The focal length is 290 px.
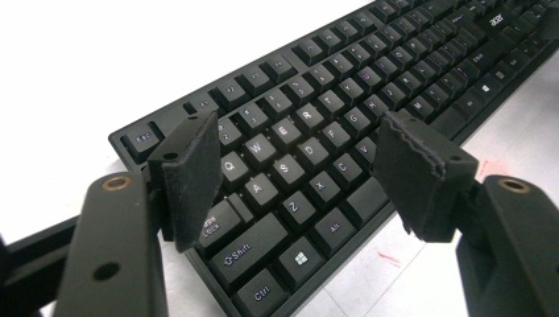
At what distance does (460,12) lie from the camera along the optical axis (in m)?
0.245

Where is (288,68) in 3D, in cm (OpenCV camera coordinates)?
(0.5, -5.8, 18.5)

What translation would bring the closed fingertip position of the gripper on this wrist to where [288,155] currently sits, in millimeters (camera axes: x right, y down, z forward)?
(0, 3, 51)

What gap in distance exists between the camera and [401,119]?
101 millimetres

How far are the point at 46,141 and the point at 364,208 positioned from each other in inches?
7.12

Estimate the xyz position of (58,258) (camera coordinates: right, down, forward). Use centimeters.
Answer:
(-5.0, 2.2, 6.4)

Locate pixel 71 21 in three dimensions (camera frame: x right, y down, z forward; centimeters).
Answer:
(-14.8, -9.7, 20.2)

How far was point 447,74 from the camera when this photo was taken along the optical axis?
0.683 feet

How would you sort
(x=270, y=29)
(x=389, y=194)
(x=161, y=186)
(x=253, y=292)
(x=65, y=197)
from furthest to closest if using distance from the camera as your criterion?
1. (x=270, y=29)
2. (x=65, y=197)
3. (x=253, y=292)
4. (x=389, y=194)
5. (x=161, y=186)

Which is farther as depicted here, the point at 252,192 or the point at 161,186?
the point at 252,192

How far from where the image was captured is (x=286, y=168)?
15.5 centimetres

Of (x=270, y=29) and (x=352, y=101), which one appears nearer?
(x=352, y=101)

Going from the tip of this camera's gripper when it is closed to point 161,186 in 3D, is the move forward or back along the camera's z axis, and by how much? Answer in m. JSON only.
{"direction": "back", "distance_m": 0.030}

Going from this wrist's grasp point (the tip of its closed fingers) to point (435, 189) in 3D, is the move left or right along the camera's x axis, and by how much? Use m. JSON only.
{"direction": "right", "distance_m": 0.038}

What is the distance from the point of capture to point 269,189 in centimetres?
14.8

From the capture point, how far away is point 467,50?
22.5 cm

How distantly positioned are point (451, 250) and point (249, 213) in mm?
124

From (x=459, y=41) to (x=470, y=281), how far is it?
0.735ft

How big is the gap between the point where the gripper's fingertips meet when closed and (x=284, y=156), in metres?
0.050

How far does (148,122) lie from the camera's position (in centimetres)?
15.7

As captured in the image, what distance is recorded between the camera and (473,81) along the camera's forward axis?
0.216 m

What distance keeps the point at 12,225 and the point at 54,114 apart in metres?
0.066

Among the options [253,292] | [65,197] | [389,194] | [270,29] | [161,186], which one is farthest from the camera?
[270,29]

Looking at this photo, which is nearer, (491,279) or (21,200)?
(491,279)

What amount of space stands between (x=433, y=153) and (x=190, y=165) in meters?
0.069

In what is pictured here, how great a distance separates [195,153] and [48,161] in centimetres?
12.4

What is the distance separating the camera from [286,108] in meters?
0.171
